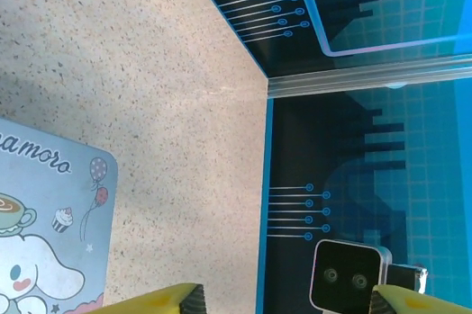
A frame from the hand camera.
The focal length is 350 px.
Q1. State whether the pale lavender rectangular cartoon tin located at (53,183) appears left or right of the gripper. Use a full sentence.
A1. The side of the gripper that the pale lavender rectangular cartoon tin located at (53,183) is on is the left.

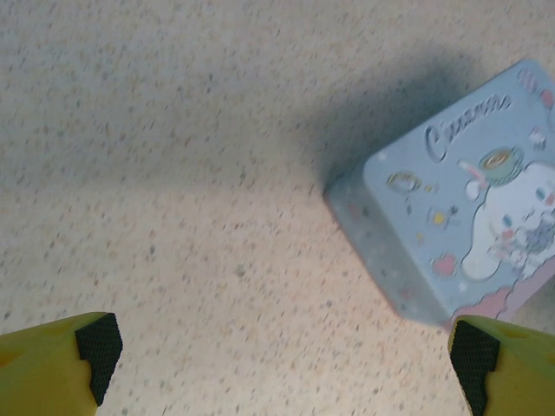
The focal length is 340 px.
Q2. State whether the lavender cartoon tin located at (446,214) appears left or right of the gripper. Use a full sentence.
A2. The side of the gripper that the lavender cartoon tin located at (446,214) is on is the right.

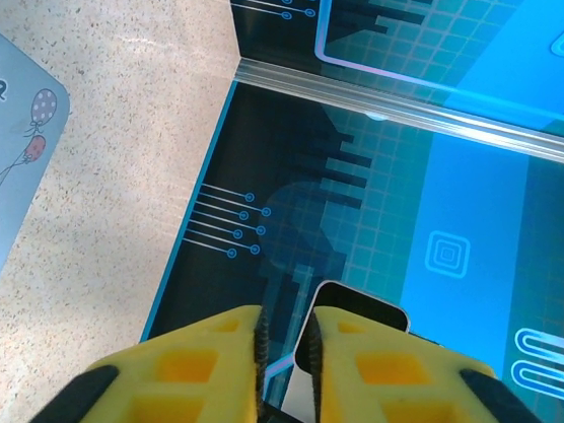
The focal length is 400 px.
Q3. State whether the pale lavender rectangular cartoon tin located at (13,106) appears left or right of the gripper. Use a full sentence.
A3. The side of the gripper that the pale lavender rectangular cartoon tin located at (13,106) is on is the left.

